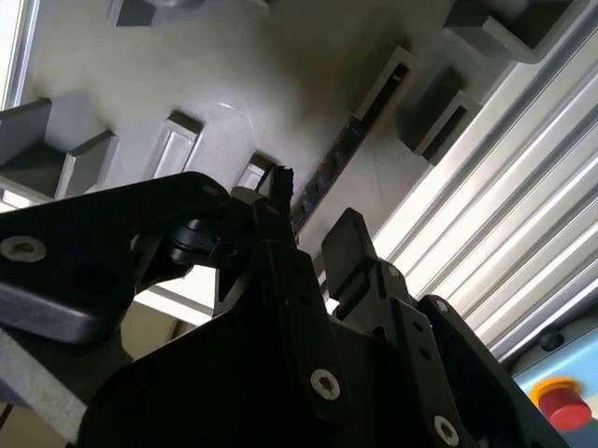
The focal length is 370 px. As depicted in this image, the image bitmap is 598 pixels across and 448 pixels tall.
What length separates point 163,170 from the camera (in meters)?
0.20

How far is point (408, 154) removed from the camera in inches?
8.11

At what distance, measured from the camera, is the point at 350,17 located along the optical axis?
0.17 meters

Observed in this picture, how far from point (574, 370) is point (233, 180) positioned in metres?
0.27

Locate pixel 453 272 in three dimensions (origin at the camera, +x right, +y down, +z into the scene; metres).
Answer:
(0.108, 0.034, 0.255)

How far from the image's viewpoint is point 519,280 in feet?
0.85

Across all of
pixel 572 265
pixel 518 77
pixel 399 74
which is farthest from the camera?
pixel 572 265

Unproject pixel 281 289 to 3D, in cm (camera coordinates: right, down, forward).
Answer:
(-0.3, 1.4, 8.0)

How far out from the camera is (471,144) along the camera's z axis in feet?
0.69

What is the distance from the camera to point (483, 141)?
0.688 ft

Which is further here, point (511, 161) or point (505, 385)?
point (511, 161)

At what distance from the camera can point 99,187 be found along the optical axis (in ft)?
0.70

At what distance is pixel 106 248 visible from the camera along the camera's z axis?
0.07 meters

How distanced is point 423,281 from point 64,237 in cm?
23.4

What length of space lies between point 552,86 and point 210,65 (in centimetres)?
18.0

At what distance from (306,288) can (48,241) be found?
52mm

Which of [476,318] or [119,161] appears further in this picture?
[476,318]

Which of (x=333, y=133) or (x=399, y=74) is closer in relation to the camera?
(x=399, y=74)

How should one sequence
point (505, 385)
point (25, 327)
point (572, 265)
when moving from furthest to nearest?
point (572, 265)
point (505, 385)
point (25, 327)

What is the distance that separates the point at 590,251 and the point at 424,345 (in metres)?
0.23

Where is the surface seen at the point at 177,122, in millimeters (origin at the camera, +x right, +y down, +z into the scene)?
(-61, -51, 187)

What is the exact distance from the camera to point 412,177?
0.21 metres

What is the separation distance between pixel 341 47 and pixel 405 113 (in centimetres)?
4.8
